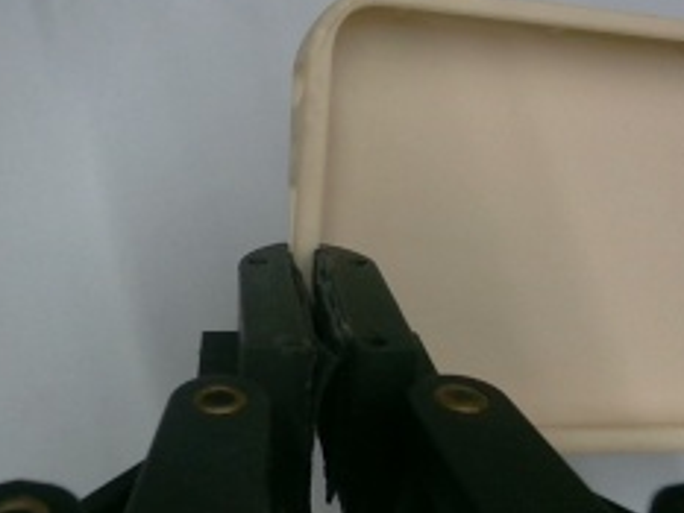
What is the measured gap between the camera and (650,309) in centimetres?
11.4

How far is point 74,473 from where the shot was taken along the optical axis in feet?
0.449

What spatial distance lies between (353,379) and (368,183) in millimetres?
36

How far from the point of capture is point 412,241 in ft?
0.328

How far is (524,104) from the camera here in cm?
10.4

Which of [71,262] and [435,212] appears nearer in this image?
[435,212]

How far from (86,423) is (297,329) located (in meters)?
0.090

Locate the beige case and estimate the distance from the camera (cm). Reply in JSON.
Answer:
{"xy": [576, 203], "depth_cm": 10.9}

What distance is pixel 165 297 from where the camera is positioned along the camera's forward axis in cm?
15.5

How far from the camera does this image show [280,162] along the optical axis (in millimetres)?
175

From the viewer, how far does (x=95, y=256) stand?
15.4 cm

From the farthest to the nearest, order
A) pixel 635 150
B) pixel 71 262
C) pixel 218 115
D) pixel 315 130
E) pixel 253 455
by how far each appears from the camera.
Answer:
pixel 218 115, pixel 71 262, pixel 635 150, pixel 315 130, pixel 253 455

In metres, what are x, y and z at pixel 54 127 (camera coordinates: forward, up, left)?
(0.163, 0.035, 0.077)

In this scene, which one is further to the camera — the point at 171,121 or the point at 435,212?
the point at 171,121

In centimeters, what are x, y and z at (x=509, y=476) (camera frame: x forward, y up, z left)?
(5.9, -1.9, -1.4)

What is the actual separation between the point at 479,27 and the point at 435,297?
4.1 cm

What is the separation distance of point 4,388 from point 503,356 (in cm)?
11.0

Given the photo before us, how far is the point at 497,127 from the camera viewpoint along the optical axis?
0.338 ft
